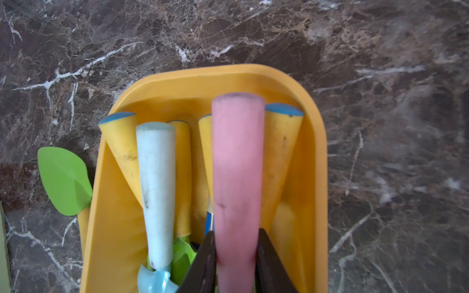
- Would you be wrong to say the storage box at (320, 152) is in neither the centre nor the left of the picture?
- no
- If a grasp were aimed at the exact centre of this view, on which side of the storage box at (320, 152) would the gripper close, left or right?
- left
